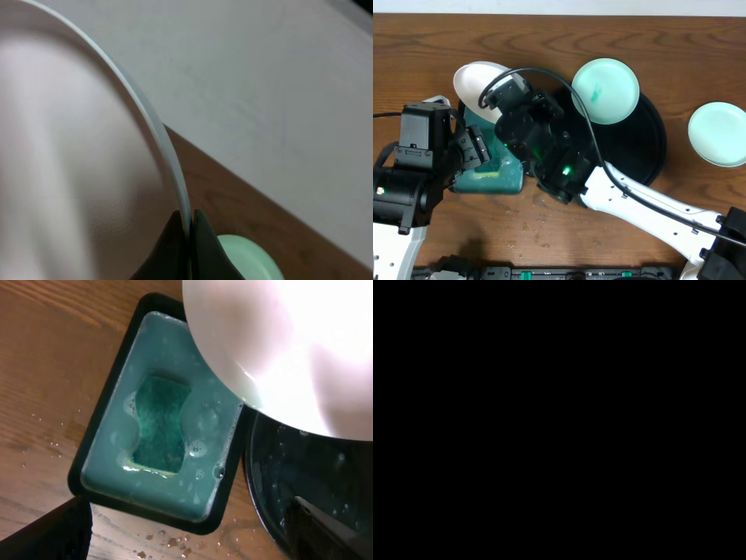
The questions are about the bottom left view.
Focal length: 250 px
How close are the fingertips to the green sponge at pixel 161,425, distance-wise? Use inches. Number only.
9.5
